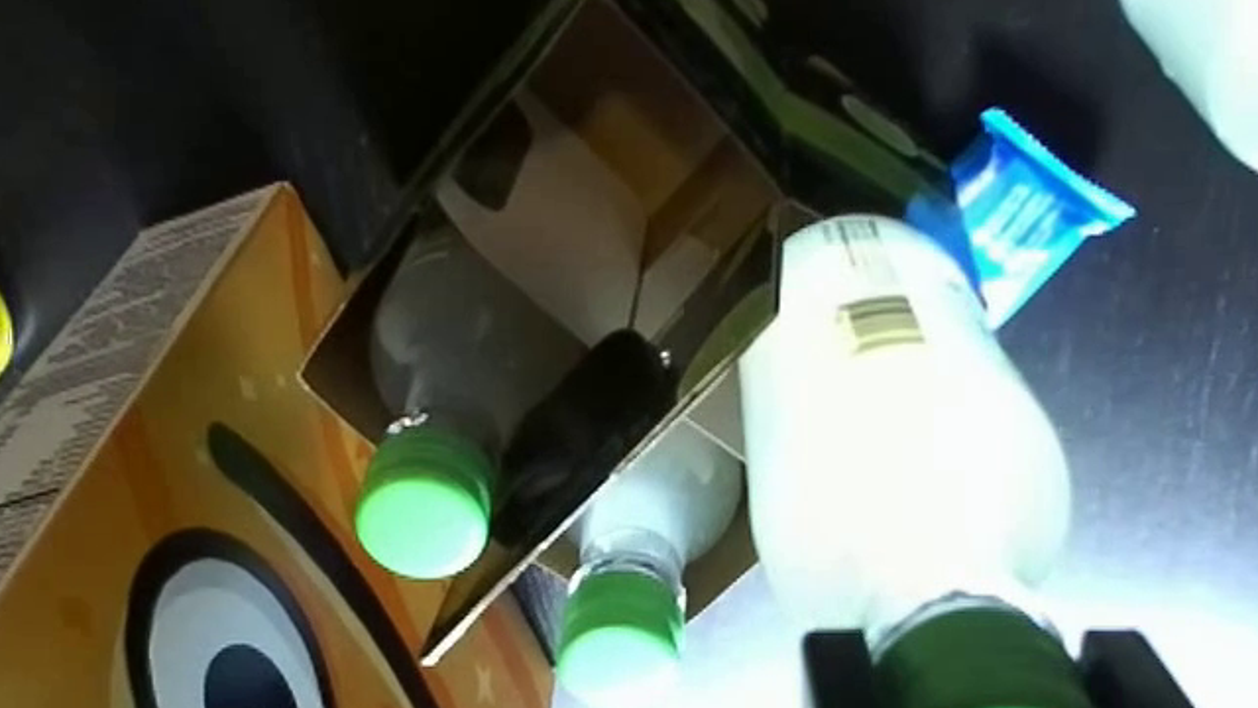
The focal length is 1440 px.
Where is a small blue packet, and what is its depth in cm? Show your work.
Pixel: (1032, 207)
Opposite edges: (964, 152), (1060, 266)
Apparent span = √((1060 - 964)² + (266 - 152)²) = 149 px
Actual span ≈ 4.3 cm
Depth = focal length · actual span / apparent span = 1440 · 4.3 / 149 = 41.6 cm
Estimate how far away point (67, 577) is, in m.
0.27
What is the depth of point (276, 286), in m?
0.38
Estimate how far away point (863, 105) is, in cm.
37.1
